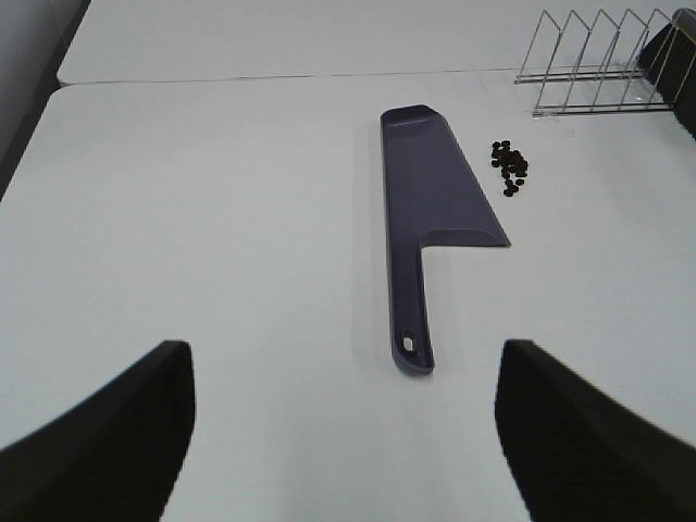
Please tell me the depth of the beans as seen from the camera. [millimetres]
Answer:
537
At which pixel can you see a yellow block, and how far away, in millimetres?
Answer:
Not in this picture.
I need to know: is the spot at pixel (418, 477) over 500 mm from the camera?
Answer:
No.
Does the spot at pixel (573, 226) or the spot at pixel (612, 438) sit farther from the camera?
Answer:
spot at pixel (573, 226)
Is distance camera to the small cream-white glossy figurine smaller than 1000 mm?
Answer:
Not in frame.
